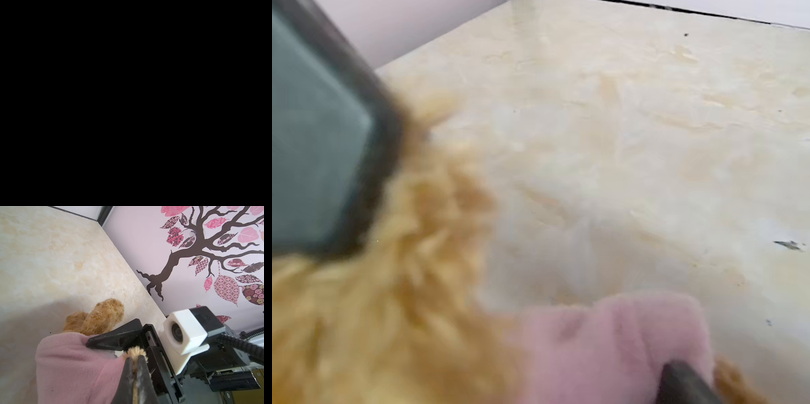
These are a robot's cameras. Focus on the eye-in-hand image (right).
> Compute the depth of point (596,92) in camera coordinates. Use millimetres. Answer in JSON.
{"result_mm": 485}
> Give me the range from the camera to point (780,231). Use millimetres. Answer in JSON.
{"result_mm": 324}
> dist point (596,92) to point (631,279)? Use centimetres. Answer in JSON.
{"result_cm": 23.2}
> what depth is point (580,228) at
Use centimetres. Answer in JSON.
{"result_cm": 35.0}
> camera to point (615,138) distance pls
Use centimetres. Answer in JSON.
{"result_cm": 42.3}
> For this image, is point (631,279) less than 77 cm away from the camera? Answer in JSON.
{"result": true}
